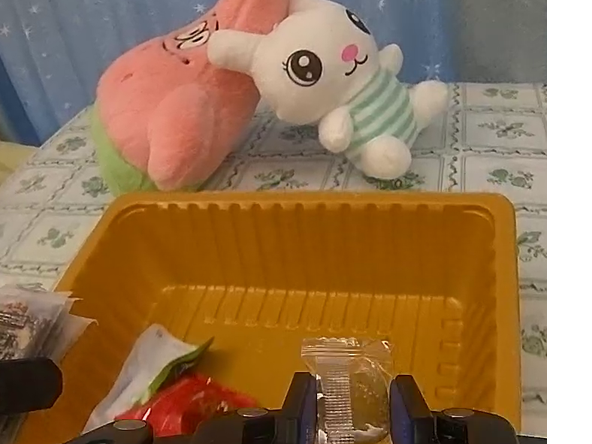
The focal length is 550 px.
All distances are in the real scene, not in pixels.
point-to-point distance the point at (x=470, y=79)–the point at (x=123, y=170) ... 41.0 centimeters
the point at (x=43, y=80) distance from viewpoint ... 118.5 centimeters
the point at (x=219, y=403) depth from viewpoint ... 29.4 centimeters
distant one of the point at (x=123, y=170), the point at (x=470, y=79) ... the point at (x=470, y=79)
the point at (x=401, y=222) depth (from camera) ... 32.4 centimeters
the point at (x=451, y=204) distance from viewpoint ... 30.8 centimeters
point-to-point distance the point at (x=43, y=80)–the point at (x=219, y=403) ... 110.5 centimeters
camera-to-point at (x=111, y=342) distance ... 35.4 centimeters
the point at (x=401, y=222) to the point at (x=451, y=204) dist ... 3.2 centimeters
